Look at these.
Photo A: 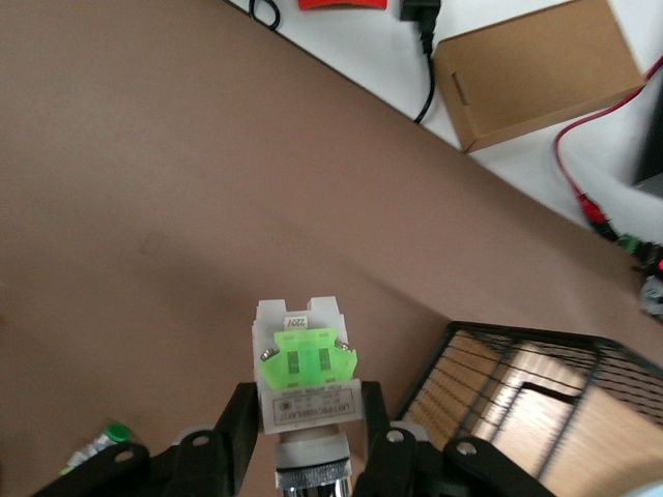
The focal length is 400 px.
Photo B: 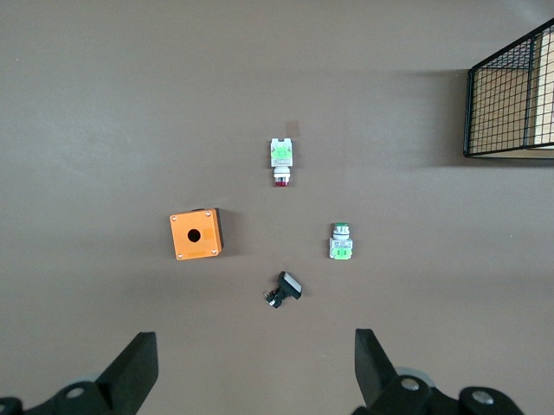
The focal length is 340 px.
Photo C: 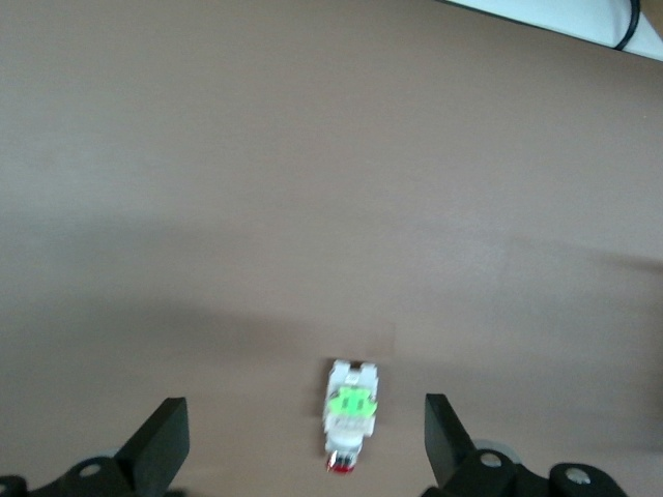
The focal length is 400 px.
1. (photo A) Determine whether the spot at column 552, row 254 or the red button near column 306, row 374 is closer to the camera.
the red button near column 306, row 374
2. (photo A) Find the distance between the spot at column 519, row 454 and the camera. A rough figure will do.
264 mm
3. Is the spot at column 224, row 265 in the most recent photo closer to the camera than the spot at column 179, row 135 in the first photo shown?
yep
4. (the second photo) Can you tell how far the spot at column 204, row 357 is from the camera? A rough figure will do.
644 mm
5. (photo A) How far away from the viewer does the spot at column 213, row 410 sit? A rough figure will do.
419 mm
